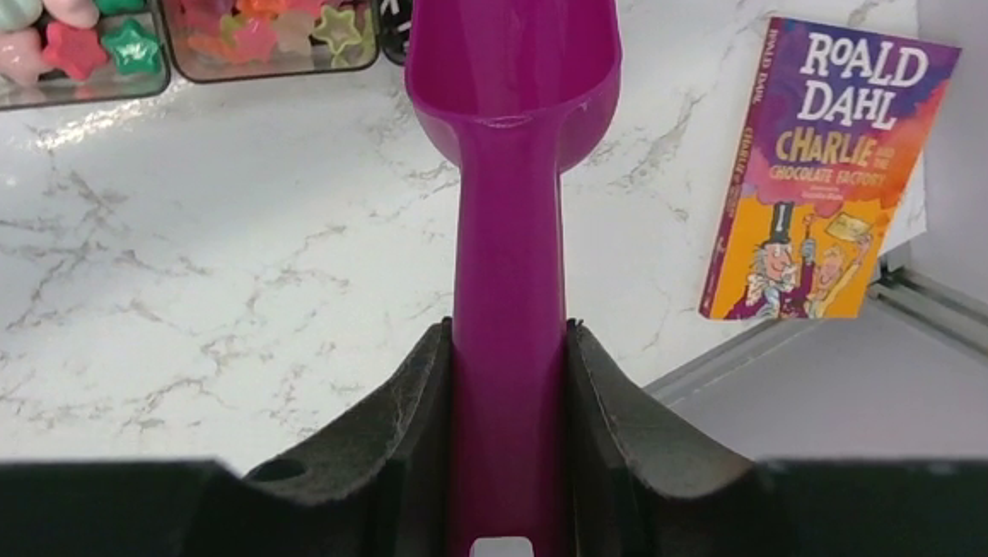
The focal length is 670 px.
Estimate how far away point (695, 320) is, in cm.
46.5
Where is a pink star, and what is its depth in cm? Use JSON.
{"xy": [16, 57], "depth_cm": 27.8}
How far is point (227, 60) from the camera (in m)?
0.293
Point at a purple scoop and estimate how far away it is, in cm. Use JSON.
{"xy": [512, 70], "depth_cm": 16.3}
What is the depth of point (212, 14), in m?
0.283
